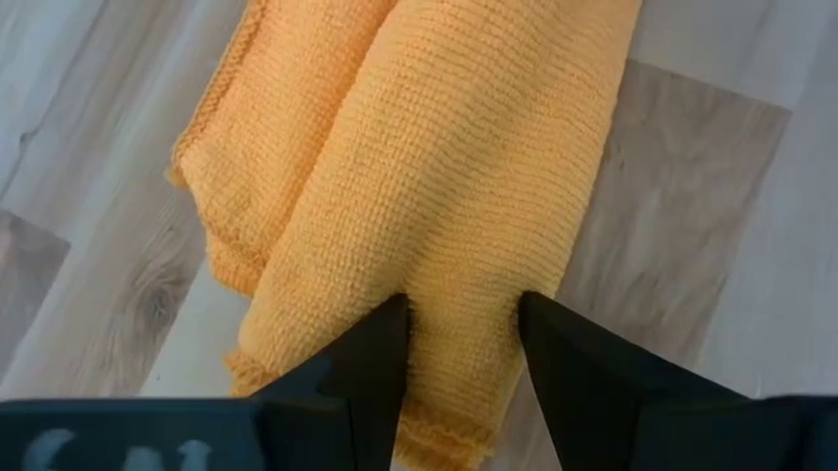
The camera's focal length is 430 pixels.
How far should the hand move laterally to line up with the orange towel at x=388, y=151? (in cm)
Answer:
Left 1.8 centimeters.
